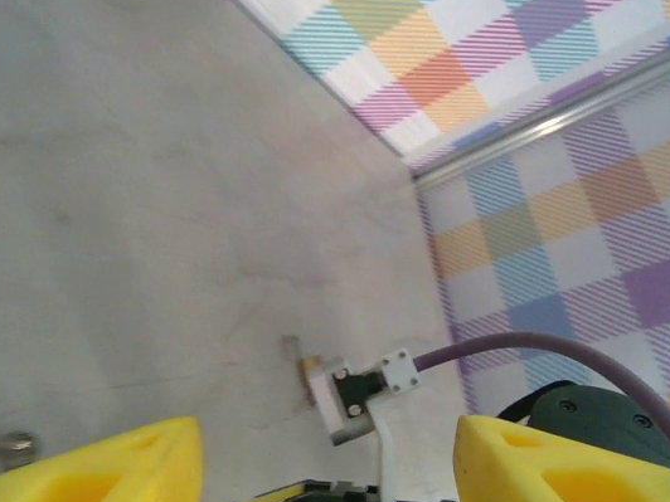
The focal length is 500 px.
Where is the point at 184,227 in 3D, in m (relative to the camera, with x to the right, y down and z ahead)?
(-0.113, -0.018, 0.369)

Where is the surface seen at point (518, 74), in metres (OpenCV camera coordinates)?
(0.287, -0.276, 0.779)

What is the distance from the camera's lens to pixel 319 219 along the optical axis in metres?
0.550

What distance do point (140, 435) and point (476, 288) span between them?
830 millimetres

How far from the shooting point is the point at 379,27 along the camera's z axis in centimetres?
65.3

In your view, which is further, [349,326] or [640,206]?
[640,206]

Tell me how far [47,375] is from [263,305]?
0.190 meters

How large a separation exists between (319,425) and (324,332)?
0.302 ft

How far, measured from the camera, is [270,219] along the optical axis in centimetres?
46.9

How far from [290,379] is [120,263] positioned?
0.172 metres

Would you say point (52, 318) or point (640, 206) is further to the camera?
point (640, 206)

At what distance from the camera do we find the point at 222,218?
16.16 inches

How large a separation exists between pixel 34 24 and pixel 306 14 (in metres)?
0.369

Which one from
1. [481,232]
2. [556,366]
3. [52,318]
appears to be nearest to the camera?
[52,318]

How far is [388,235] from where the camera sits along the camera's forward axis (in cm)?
70.7

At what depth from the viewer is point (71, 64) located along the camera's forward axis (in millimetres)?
333

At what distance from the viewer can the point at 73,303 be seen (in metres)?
0.273

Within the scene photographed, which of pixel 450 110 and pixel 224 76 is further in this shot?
pixel 450 110

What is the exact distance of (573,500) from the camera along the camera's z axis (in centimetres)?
7.2

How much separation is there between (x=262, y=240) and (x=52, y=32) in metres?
0.222

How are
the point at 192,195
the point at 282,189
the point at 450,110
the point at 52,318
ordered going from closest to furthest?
the point at 52,318 → the point at 192,195 → the point at 282,189 → the point at 450,110

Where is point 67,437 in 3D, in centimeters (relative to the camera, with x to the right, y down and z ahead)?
(-13.5, 9.4, 24.4)

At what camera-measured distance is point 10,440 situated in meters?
0.220
